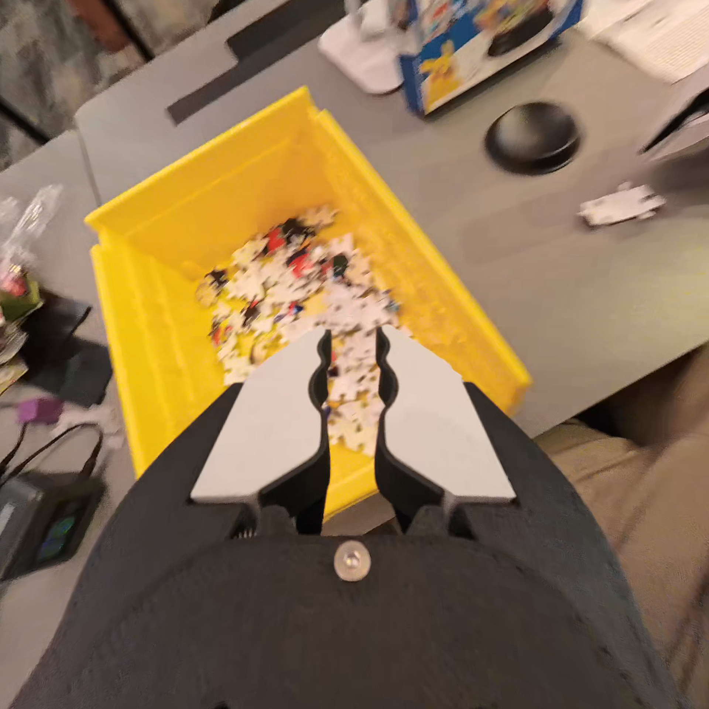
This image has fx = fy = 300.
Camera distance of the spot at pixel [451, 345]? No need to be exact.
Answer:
Maybe 0.20 m.
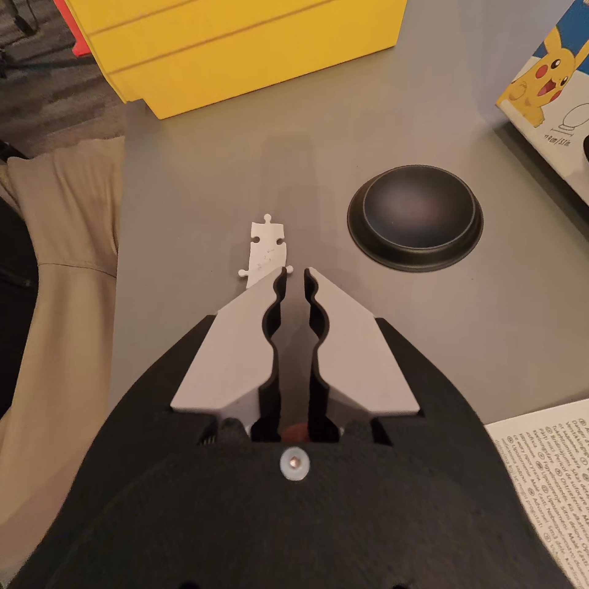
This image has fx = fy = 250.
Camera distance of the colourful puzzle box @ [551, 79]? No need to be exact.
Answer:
Maybe 0.16 m.
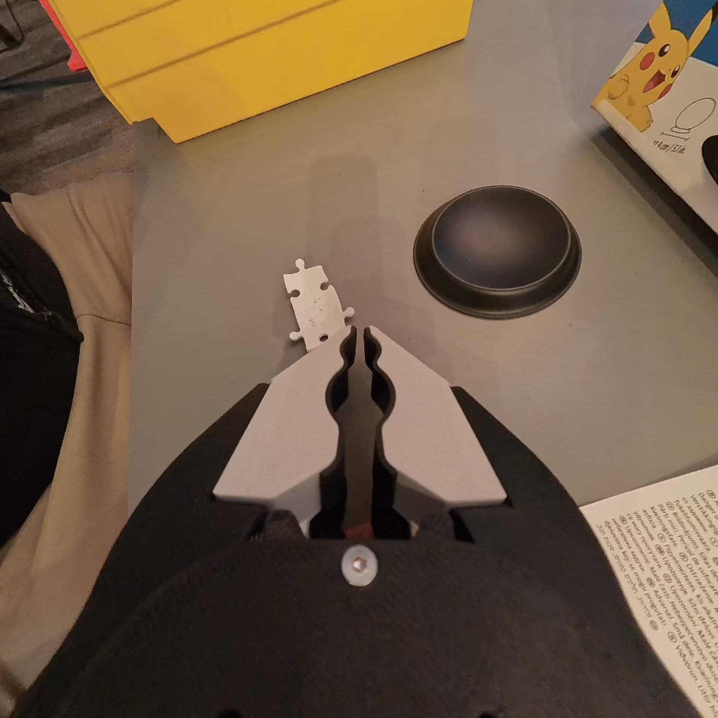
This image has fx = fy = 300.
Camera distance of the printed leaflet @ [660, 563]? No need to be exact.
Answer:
Maybe 0.12 m.
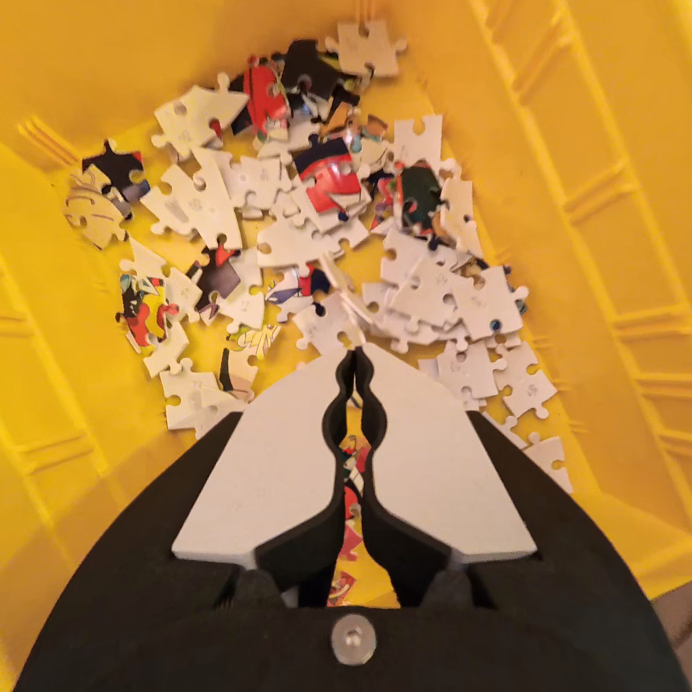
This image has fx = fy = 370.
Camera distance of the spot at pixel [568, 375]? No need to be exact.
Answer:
Maybe 0.17 m.
